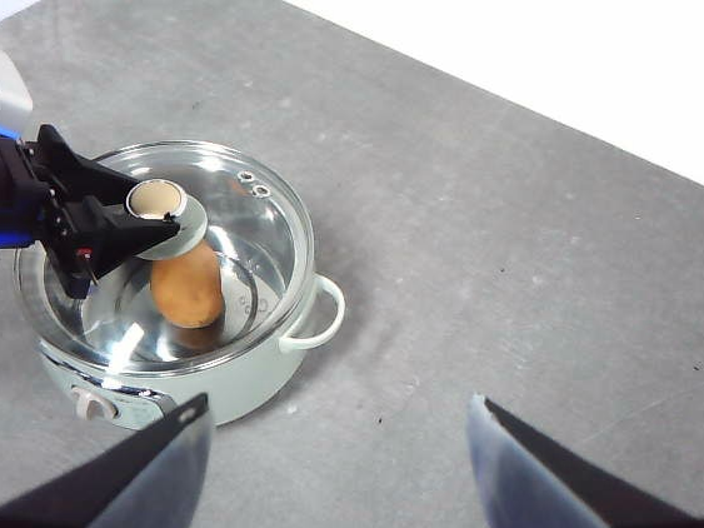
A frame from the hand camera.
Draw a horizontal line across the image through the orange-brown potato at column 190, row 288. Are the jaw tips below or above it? below
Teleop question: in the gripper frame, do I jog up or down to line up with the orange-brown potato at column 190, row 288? down
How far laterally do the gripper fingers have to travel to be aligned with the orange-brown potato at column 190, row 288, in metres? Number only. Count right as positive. -0.130
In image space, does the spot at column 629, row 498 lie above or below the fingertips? below
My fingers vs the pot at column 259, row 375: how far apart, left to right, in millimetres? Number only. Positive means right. -68
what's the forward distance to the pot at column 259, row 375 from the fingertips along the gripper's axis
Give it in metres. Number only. 0.297
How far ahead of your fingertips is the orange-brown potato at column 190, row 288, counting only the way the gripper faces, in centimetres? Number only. 34.2
